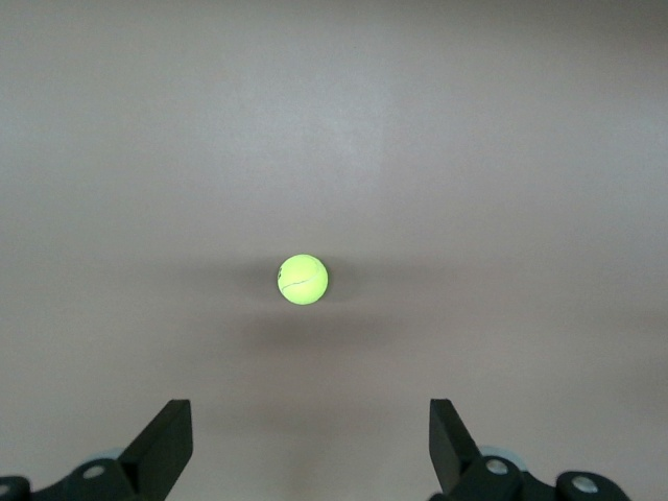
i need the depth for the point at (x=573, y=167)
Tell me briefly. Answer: That's 54.9 cm.
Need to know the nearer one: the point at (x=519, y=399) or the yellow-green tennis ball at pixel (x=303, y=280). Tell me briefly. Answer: I'd say the yellow-green tennis ball at pixel (x=303, y=280).
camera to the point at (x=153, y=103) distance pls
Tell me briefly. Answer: Somewhere near 51.2 cm.
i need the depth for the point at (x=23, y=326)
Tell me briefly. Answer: Its depth is about 55.2 cm.
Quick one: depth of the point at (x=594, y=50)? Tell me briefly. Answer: 52.6 cm, roughly.
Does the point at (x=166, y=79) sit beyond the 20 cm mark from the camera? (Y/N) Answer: Y
